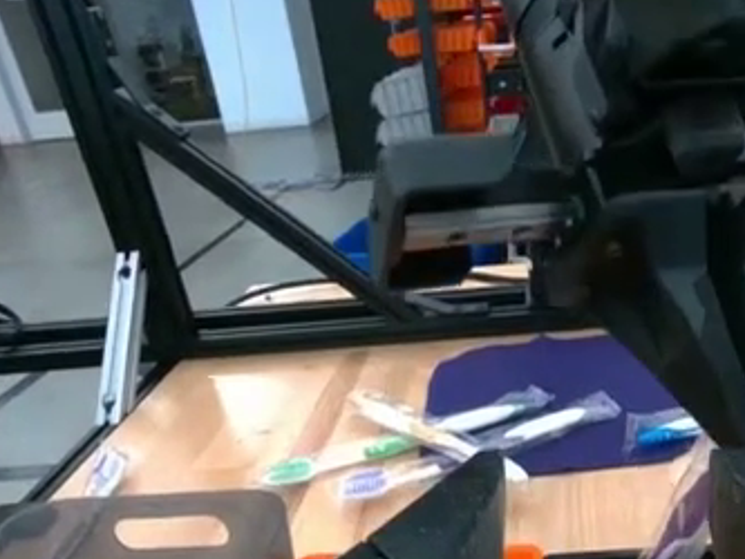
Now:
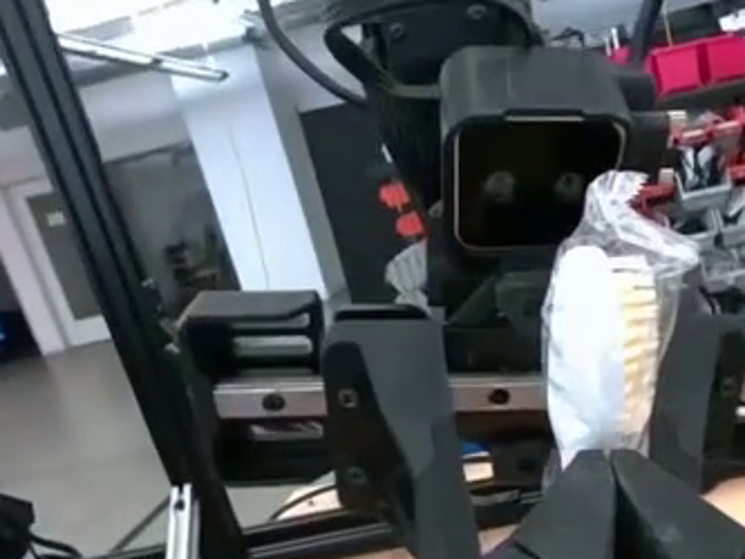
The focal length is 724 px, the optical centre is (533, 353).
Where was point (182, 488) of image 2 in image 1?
[128, 255]
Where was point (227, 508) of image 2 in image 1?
[179, 290]
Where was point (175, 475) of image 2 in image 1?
[121, 240]
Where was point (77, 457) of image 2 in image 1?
[35, 254]
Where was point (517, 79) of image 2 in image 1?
moved
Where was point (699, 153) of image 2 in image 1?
hidden
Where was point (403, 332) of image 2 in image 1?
moved
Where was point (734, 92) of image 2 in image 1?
out of view
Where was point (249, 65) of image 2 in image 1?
out of view
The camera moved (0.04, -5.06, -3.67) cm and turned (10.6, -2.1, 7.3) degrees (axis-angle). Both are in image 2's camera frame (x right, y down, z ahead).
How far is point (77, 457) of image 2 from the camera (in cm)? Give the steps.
Match in image 1: (35, 254)
Lens distortion: small
Corrected for the turn = (35, 254) rotated by (-10.6, 2.1, -7.3) degrees = (73, 450)
Parallax in y = 450 - 457 = -7 px, too small to triangulate
Depth ≈ 390.9 cm
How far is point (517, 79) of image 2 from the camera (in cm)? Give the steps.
Match in image 1: it moved, so can't triangulate
Depth ≈ 19.0 cm
